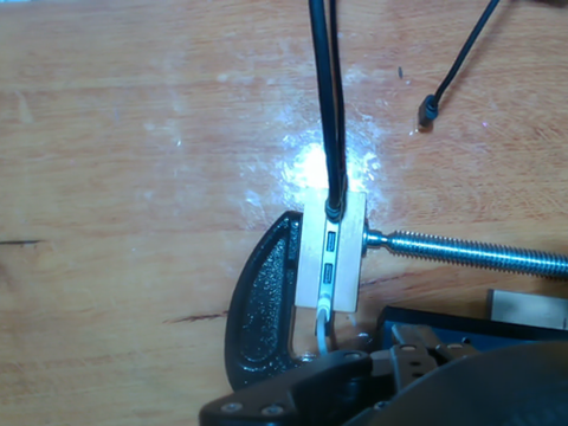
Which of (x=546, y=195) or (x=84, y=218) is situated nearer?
(x=546, y=195)

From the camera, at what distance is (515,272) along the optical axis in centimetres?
33.4

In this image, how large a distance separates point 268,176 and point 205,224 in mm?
53

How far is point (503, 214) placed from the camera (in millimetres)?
345

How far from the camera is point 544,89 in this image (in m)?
0.346

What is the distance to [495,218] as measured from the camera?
345mm

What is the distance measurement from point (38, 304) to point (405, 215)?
0.832ft

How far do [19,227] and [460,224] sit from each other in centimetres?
29.7

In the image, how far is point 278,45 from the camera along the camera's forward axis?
366mm

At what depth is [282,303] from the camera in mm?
346

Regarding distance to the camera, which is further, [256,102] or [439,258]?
[256,102]

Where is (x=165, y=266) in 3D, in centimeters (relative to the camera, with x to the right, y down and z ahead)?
(-8.0, 3.6, 36.7)

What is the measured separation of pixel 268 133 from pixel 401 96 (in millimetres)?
93

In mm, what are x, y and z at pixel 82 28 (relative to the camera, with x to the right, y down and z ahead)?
(-138, -126, 380)

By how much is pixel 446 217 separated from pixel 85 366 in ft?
0.854

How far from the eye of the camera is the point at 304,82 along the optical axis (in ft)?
1.191

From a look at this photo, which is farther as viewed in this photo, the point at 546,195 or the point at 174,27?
the point at 174,27

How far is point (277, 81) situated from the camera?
1.197 ft

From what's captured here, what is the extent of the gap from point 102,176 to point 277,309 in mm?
150

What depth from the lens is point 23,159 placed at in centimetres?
38.0

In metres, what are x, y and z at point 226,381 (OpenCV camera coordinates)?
(-0.038, 0.112, 0.359)
